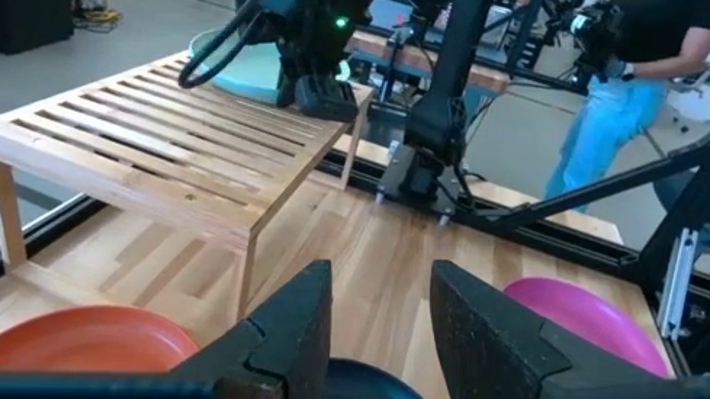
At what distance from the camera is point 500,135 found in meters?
3.56

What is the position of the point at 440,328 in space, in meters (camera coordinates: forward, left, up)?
(0.096, -0.017, -0.026)

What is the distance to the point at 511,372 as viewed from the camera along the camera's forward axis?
0.222 feet

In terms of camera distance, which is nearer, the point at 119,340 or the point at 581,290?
the point at 119,340

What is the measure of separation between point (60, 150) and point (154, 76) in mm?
199

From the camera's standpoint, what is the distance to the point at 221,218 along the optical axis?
352 millimetres

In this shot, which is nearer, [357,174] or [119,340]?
[119,340]

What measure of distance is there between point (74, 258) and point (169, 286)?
10.9cm

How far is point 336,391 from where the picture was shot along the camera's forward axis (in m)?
0.43

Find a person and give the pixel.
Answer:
(632,67)

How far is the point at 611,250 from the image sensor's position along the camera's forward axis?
76.4cm

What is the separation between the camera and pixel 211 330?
47.1 cm

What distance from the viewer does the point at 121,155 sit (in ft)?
1.28

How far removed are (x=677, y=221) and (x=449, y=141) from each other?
34.3 cm

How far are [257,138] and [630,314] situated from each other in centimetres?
56.4

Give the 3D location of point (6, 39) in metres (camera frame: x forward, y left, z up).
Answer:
(3.024, 2.305, 1.056)

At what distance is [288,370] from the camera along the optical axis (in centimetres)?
5.8

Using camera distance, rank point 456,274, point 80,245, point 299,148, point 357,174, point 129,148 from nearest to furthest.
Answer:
1. point 456,274
2. point 129,148
3. point 299,148
4. point 80,245
5. point 357,174
